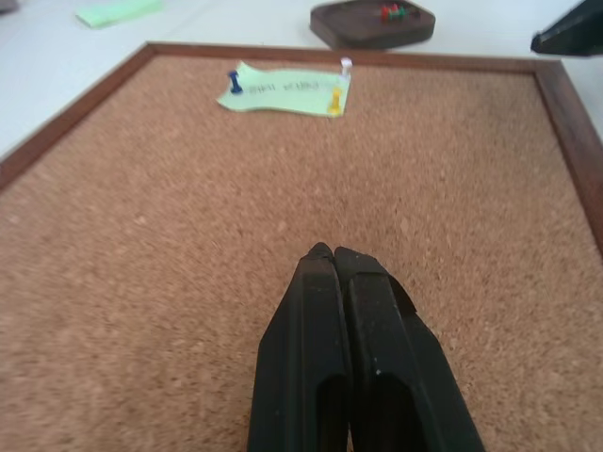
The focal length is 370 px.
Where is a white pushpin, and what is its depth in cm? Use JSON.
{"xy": [346, 63], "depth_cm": 22.7}
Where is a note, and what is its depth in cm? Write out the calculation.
Location: (289, 89)
Edges: (241, 87), (346, 98)
Size in pixels = √((346 − 241)² + (98 − 87)²) = 106 px
Physical size ≈ 6.6 cm
Distance from the camera = focal length × physical size ÷ size in pixels = 370 × 6.6 ÷ 106 = 23.0 cm
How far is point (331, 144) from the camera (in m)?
0.19
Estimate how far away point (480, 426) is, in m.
0.10
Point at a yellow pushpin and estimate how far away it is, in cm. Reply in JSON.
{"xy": [334, 108], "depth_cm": 20.7}
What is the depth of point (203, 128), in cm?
20.3
